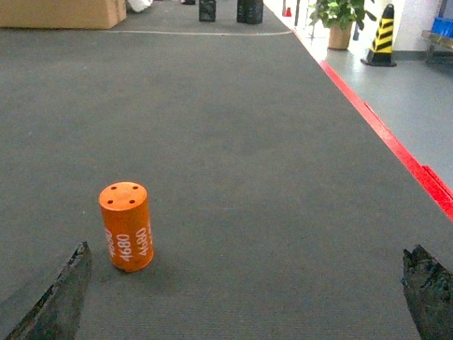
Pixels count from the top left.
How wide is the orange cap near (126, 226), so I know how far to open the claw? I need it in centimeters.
4.1 centimeters.
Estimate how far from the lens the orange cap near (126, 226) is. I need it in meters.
0.341 meters.
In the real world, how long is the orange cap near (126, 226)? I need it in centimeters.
8.9 centimeters.
